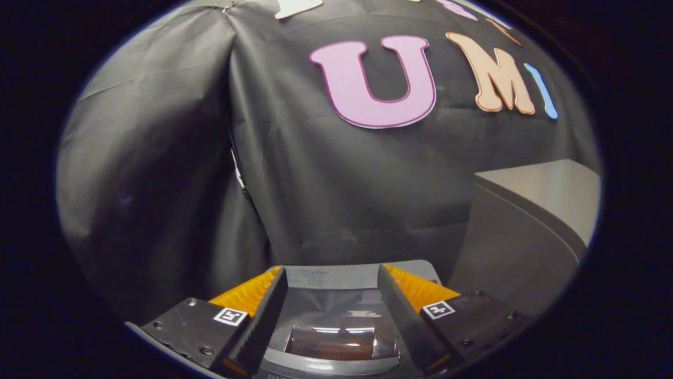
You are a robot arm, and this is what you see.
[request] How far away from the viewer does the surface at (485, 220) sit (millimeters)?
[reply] roughly 186 millimeters
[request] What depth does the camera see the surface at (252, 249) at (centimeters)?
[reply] roughly 39.2 centimeters
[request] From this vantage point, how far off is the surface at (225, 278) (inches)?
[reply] roughly 12.4 inches
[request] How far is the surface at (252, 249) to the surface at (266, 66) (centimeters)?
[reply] roughly 49.3 centimeters
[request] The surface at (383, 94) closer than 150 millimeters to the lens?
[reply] no
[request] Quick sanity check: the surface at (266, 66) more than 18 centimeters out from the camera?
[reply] yes
